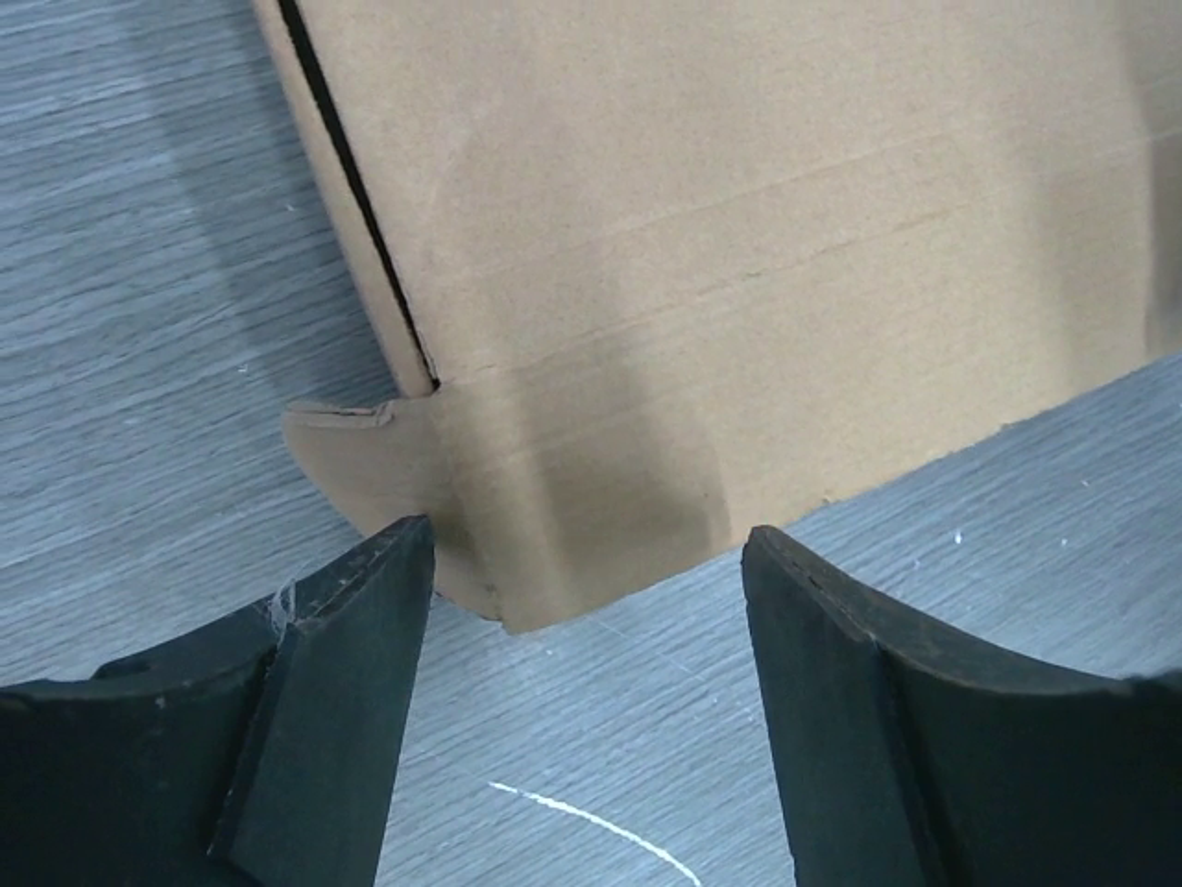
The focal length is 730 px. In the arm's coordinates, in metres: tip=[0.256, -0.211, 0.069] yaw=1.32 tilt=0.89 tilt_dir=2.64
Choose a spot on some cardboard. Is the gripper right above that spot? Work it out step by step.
Cardboard: at (732, 263)
Going straight down, the gripper lands at: (581, 529)
Offset right in the image ~ 0.030 m
Offset up in the image ~ 0.055 m
Image right, in the arm's axes = (cos(yaw), sin(yaw)) = (cos(1.32), sin(1.32)) = (0.248, 0.969)
Image up, in the arm's axes = (-sin(yaw), cos(yaw)) = (-0.969, 0.248)
Move = offset right * image right + offset up * image up = 0.030 * (0.248, 0.969) + 0.055 * (-0.969, 0.248) = (-0.046, 0.043) m
Target = tip + move = (0.256, -0.211) + (-0.046, 0.043) = (0.210, -0.168) m
Length of the move = sqrt((-0.046)**2 + 0.043**2) = 0.063 m
Lined up (within 0.02 m)? 0.063 >= 0.02, so no
